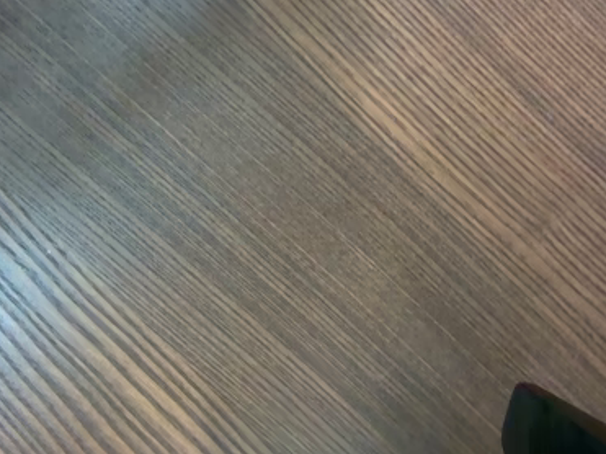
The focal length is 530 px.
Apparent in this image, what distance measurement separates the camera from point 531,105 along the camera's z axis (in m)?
0.212

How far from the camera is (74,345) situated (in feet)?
0.704

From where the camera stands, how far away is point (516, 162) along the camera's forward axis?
21.4cm

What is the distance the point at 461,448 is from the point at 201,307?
121mm

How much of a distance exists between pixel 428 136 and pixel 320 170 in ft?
0.142

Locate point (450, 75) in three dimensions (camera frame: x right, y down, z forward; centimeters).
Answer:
(5.6, -5.8, 21.0)

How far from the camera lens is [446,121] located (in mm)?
212

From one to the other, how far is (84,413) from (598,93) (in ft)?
0.797

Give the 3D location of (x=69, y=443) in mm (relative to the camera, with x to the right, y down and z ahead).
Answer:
(-101, 94, 219)

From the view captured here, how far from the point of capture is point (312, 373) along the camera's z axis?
22.0 centimetres

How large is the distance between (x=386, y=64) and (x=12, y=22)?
0.492ft

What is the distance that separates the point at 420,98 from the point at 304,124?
45 millimetres

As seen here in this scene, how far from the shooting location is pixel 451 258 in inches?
8.55

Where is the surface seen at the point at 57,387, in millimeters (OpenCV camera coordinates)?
(-105, 69, 216)

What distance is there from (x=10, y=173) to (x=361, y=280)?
150mm

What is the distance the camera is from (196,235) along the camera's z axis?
0.695 ft

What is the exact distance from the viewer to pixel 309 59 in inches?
8.15

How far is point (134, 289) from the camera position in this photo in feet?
0.699
